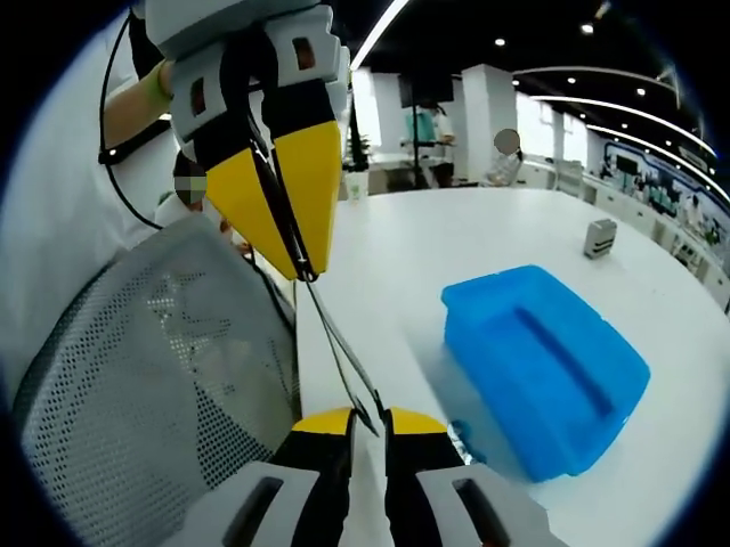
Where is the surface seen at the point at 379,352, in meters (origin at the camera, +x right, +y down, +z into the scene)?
(0.010, 0.053, 0.203)

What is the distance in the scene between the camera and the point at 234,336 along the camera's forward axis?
0.17 meters

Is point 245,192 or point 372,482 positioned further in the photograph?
point 372,482

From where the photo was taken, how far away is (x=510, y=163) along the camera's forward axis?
1.54m

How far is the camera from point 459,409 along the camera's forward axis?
149 millimetres

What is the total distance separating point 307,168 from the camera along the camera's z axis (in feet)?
0.20

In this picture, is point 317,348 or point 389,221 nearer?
point 317,348

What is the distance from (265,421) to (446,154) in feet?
7.48

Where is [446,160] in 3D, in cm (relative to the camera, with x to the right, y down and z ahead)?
(70.2, -117.6, 184.7)

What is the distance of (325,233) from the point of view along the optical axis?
0.07 meters

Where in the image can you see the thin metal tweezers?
(337, 342)

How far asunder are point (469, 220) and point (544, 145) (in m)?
5.42

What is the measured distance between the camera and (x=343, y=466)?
2.39 inches

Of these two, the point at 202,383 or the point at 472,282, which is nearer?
the point at 202,383

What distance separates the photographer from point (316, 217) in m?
0.07

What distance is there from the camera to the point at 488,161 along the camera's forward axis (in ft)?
9.66

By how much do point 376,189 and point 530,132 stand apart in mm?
3721

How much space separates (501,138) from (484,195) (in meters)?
1.52
